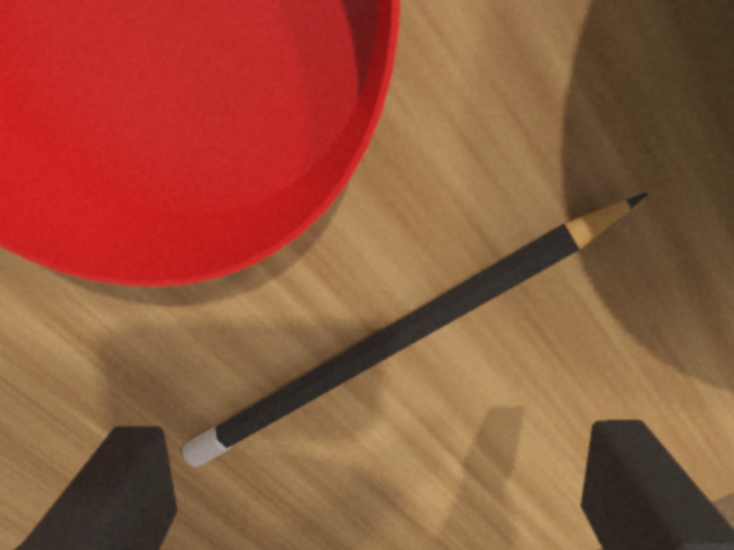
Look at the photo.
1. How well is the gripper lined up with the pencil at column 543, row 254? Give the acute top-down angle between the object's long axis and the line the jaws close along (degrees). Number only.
35
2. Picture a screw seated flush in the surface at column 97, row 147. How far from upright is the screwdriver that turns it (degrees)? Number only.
0
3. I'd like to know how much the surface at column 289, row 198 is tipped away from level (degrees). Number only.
79
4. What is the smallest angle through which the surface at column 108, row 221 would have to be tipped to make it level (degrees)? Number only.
80
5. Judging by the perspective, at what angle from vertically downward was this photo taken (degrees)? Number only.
26
